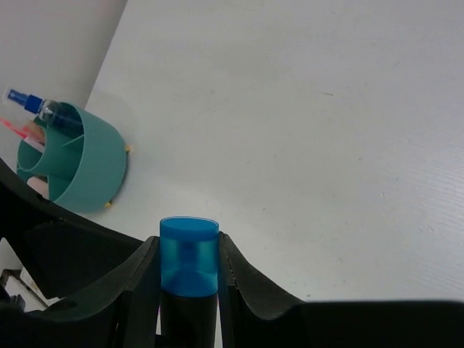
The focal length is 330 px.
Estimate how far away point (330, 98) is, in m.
0.350
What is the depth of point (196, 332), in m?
0.149
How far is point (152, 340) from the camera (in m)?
0.106
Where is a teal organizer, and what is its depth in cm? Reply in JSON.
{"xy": [83, 166], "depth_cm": 39.7}
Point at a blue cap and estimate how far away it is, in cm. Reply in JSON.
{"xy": [188, 238], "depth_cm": 13.4}
